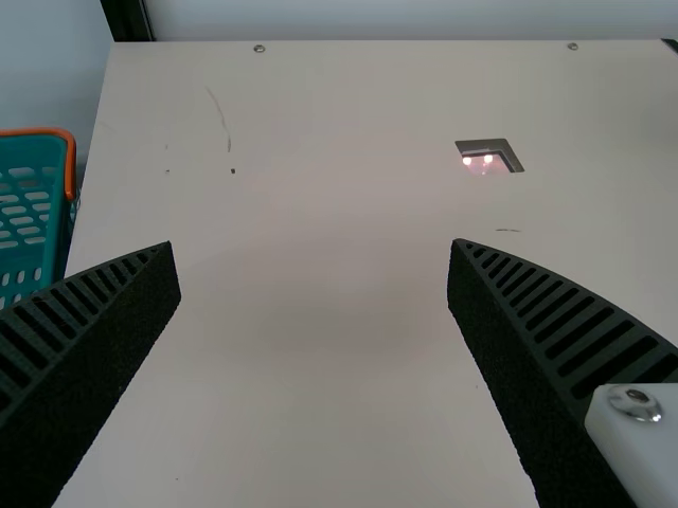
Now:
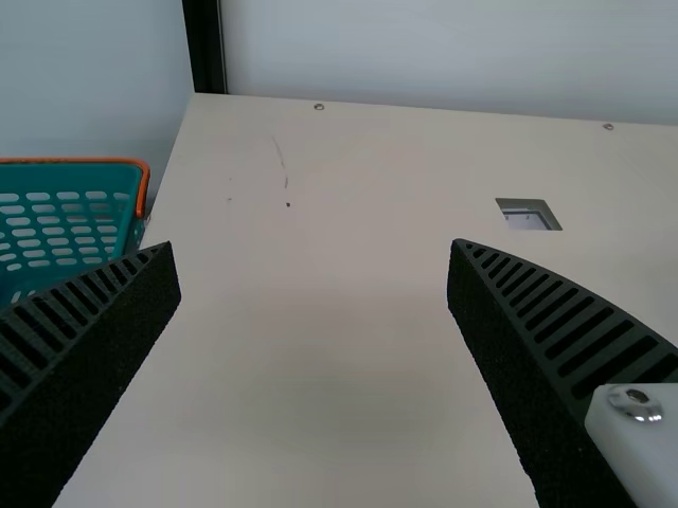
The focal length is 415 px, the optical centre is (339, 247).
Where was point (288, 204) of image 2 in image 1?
[233, 171]
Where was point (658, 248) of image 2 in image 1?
[617, 181]
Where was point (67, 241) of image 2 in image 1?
[2, 224]
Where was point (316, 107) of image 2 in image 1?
[255, 49]
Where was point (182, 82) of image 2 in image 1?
[98, 30]
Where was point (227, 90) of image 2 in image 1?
[152, 36]
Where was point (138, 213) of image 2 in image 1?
[68, 191]
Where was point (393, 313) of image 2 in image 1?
[352, 282]
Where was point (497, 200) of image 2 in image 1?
[456, 143]
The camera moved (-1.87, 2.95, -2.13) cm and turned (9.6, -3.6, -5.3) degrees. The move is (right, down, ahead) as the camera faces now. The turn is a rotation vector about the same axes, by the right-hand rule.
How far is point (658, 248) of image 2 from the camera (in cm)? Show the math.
Match in image 1: (617, 181)
Lens distortion: small
Without the rotation = (617, 181) rotated by (-9.6, 3.6, 5.3) degrees = (656, 278)
Parallax in y = 278 - 248 = 30 px
Pixels from centre = 278 - 247 = 31 px
Depth = (focal length · move down - pixels from centre · move ahead) / parallax = (415 · 2.95 - 31 · (-2.13)) / 30 = (1224.25 - (-66.03)) / 30 = 1290.28 / 30 = 43.0 cm
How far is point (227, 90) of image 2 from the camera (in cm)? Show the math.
Match in image 1: (152, 36)
Lens distortion: small
Without the rotation = (152, 36) rotated by (-9.6, 3.6, 5.3) degrees = (209, 108)
Parallax in x = 209 - 227 = -18 px
Pixels from centre = 209 - 339 = -130 px
Depth = (focal length · move right - pixels from centre · move ahead) / parallax = (415 · (-1.87) - (-130) · (-2.13)) / (-18) = (-776.05 - 276.9) / (-18) = -1052.95 / (-18) = 58.5 cm
